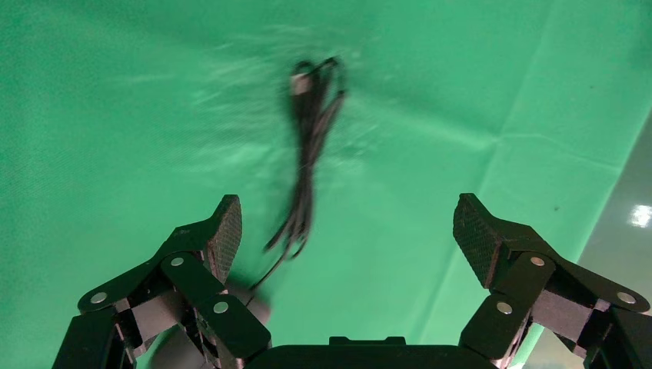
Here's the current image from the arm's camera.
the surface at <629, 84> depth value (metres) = 0.317
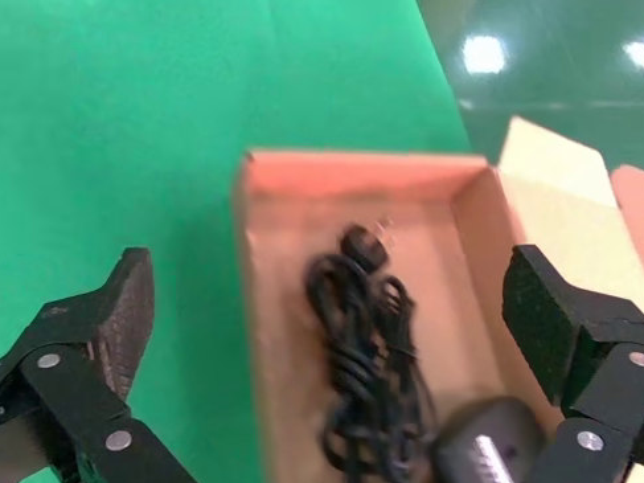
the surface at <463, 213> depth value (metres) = 0.389
